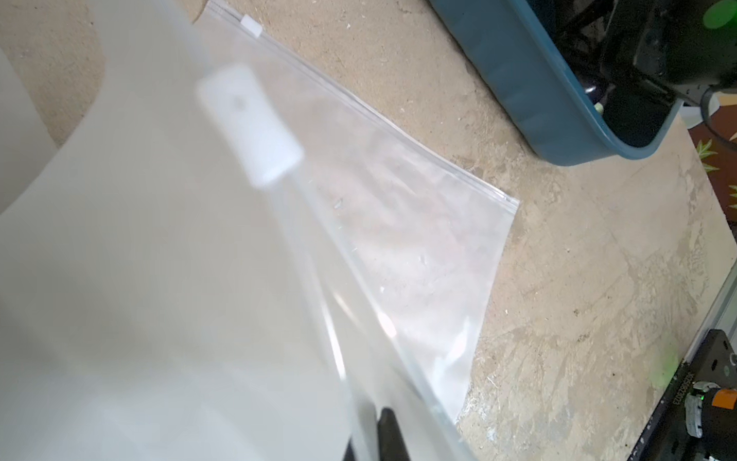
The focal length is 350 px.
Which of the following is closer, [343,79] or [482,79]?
[343,79]

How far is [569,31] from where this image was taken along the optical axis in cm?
29.2

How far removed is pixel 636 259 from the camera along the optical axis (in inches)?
13.69

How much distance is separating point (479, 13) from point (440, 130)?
0.078 metres

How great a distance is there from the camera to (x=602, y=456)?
0.949ft

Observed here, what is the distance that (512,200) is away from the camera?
27.4 cm

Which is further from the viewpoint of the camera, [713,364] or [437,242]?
[713,364]

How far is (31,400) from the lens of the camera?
5.99 inches

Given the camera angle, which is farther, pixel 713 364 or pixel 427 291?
pixel 713 364

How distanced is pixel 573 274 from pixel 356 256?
210 mm

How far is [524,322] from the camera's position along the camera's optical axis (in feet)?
0.900

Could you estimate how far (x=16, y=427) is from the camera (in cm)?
14.9

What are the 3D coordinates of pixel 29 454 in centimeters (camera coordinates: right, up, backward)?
(-14.3, -8.8, -15.0)

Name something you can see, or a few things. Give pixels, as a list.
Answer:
- zip-top bag [155, 306]

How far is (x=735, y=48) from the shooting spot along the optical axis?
0.191 m

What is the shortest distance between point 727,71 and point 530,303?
183 mm

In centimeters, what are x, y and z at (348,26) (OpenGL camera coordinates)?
(-1.4, 13.5, -24.7)

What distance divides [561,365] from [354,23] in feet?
0.988
